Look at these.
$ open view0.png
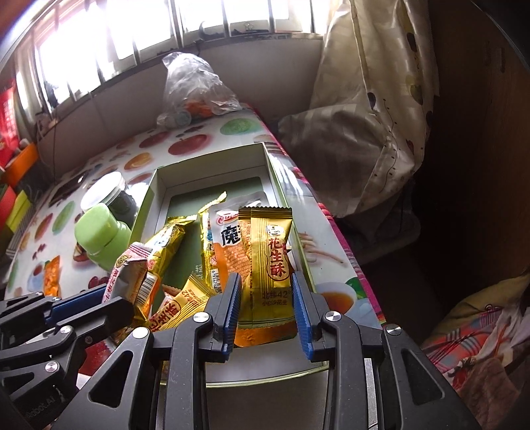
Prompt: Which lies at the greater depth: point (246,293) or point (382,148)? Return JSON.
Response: {"estimate": "point (382,148)"}

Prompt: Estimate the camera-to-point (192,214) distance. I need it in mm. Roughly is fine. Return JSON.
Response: {"estimate_mm": 221}

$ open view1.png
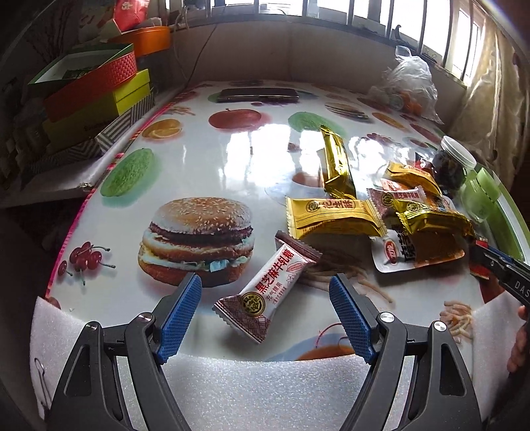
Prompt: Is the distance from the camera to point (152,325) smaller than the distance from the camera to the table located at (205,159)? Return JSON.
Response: {"estimate": true}

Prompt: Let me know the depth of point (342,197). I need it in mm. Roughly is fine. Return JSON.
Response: {"estimate_mm": 167}

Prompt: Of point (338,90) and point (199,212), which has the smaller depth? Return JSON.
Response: {"estimate": "point (199,212)"}

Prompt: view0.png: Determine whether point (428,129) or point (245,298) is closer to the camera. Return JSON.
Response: {"estimate": "point (245,298)"}

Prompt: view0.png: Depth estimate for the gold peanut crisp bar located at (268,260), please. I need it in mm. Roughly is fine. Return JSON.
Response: {"estimate_mm": 118}

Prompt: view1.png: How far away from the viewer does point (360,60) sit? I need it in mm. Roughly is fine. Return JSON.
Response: {"estimate_mm": 422}

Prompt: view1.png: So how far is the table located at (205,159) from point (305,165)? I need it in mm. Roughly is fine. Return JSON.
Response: {"estimate_mm": 110}

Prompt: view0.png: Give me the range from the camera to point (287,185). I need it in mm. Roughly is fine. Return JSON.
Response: {"estimate_mm": 238}

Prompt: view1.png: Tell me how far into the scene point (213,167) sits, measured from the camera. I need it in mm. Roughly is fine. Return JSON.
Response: {"estimate_mm": 205}

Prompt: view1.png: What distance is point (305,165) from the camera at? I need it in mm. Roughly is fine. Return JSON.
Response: {"estimate_mm": 211}

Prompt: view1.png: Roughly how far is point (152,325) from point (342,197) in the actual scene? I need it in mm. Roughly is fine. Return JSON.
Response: {"estimate_mm": 165}

